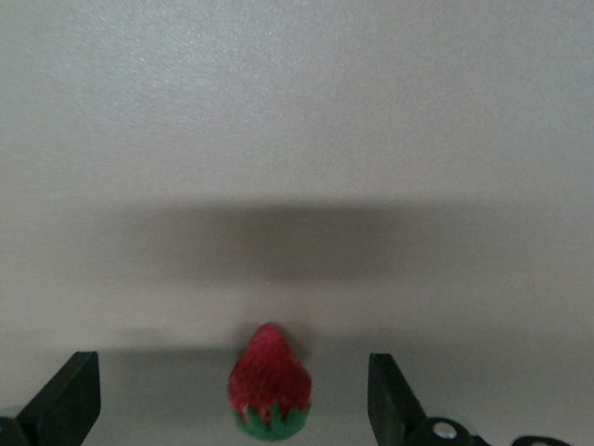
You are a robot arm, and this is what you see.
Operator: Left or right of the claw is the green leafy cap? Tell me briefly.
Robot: Looks like right.
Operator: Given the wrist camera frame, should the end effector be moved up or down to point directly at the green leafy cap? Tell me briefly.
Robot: Shift down.
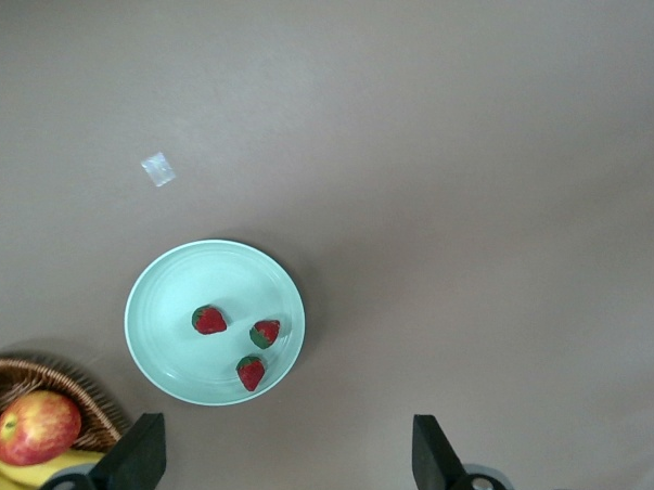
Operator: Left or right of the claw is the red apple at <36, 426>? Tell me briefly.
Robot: Looks like left.
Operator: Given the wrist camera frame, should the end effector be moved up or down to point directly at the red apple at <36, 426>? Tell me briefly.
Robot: Shift down.
